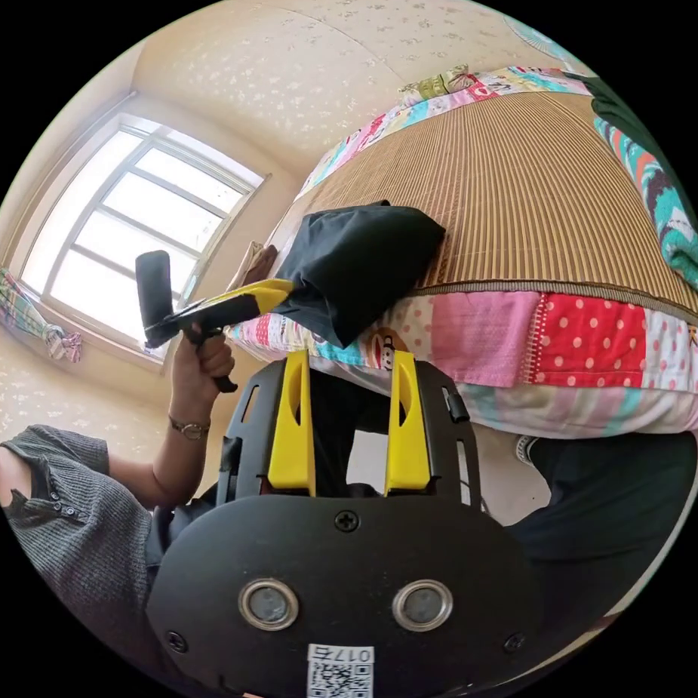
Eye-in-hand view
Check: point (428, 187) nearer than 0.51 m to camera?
Yes.

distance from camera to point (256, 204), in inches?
54.7

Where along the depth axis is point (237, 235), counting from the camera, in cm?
134.6

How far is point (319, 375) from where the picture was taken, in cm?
43.3

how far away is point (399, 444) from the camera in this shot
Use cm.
6.8

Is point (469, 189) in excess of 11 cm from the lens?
Yes.

